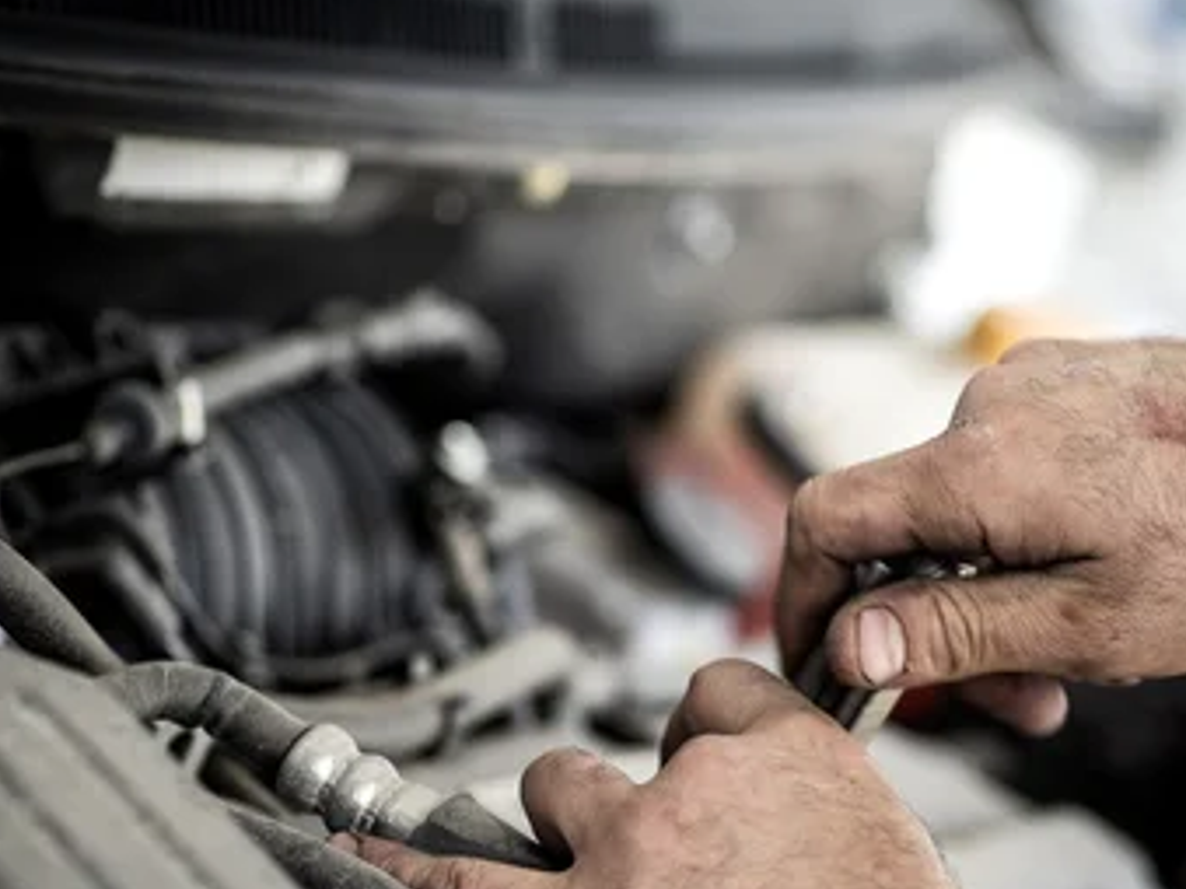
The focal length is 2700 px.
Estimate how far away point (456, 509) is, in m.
1.19
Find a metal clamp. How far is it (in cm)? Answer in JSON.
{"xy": [351, 785], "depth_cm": 88.4}
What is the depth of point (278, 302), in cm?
123.4
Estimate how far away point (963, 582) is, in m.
0.94
